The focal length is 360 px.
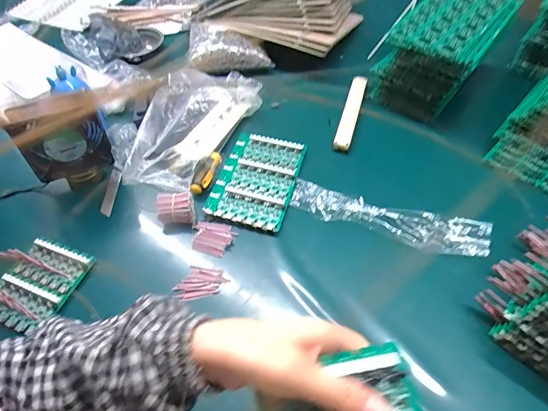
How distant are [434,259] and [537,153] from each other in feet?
0.798

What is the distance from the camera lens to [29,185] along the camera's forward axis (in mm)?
565

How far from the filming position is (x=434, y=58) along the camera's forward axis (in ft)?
1.953

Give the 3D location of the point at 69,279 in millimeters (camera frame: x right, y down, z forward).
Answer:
(-280, 102, 470)

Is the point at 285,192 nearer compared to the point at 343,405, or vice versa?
the point at 343,405

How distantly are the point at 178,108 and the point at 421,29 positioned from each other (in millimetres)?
420

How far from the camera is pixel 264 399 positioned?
26.3 cm

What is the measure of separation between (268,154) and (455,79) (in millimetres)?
308

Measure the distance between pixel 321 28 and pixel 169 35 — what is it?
1.165 ft

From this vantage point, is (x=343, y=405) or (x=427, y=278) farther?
(x=427, y=278)

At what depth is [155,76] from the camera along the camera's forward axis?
720 mm

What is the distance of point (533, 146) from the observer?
59.2 centimetres

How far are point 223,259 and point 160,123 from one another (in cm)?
28.0

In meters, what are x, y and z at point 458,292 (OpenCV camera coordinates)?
(0.230, 0.110, 0.490)

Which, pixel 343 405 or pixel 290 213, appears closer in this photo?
pixel 343 405

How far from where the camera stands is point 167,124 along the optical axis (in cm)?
62.7

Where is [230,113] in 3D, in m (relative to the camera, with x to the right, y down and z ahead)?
(-0.083, -0.170, 0.671)

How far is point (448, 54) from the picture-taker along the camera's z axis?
1.913ft

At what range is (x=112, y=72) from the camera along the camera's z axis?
645mm

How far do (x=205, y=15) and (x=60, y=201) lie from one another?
1.564 ft

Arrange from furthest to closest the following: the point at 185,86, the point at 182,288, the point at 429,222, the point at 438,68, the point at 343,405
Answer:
the point at 185,86 → the point at 438,68 → the point at 429,222 → the point at 182,288 → the point at 343,405

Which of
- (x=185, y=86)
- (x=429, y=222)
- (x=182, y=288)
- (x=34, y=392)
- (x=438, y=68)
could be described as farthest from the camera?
(x=185, y=86)

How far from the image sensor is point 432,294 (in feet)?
1.614
